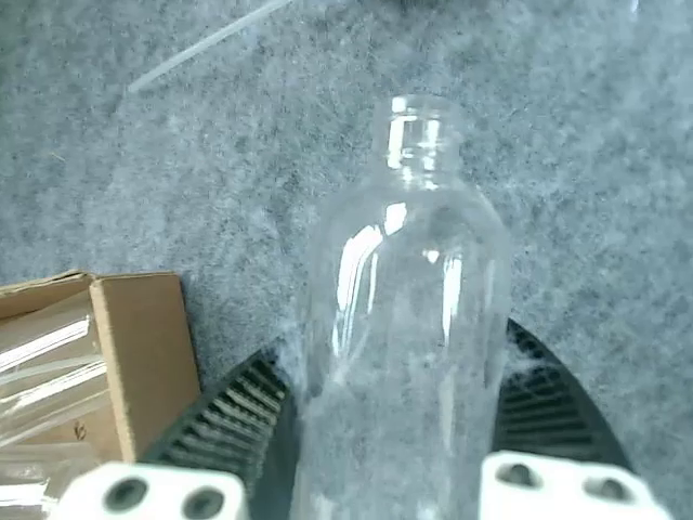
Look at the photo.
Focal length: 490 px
If you stretched a string from the cardboard box at 141,347 straight to the bottle at 406,326, how long would it be?
It comes to 10.4 cm.
How far away from the viewer does the cardboard box at 141,347 sit?
Looks like 16.7 cm.
I want the one farther from the camera, the bottle at 406,326 or point 33,42.
Point 33,42, by depth.
How far does the camera sit from point 406,312?
Looks like 10.7 cm.
Please tell me the depth of point 52,389 as seen from the camera.
Somewhere near 18.5 cm.
Is point 458,362 more than 20 cm from where the picture was taken?
No
How much distance separates the camera from point 47,394?
It's roughly 18.5 cm from the lens.
